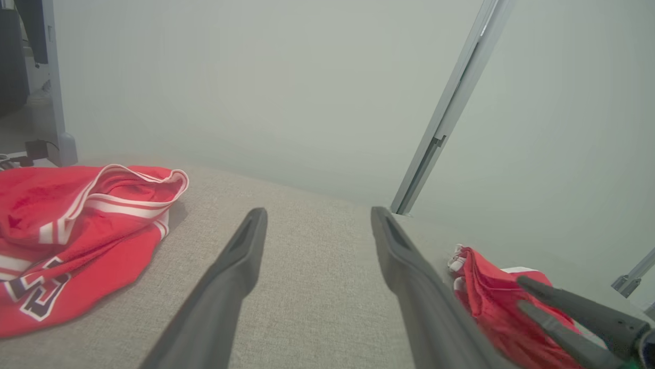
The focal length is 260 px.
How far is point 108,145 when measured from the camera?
2.295 feet

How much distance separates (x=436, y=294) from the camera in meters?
0.065

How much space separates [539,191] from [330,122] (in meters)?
0.679

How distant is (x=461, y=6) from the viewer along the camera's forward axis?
0.607 metres

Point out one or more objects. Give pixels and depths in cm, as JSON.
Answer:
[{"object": "folded garment", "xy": [483, 292], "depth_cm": 27.1}]

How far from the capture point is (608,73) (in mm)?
659

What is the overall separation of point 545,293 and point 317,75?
0.604 m

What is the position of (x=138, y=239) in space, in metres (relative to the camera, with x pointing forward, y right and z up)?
(0.236, -0.177, -0.051)

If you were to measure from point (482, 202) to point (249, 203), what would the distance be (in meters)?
0.739

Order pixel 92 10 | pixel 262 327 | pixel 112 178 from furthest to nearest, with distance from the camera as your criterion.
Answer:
pixel 92 10, pixel 112 178, pixel 262 327

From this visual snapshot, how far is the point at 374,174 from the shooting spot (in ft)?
2.534

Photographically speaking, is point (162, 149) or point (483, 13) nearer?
point (483, 13)

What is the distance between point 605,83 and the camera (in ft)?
2.195

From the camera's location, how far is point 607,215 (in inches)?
32.72

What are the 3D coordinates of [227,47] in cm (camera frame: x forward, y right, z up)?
(61.9, -23.3, 32.1)

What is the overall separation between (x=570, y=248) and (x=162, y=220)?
1.215 meters

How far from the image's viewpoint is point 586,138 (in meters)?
0.728

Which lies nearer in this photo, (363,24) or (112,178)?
(112,178)
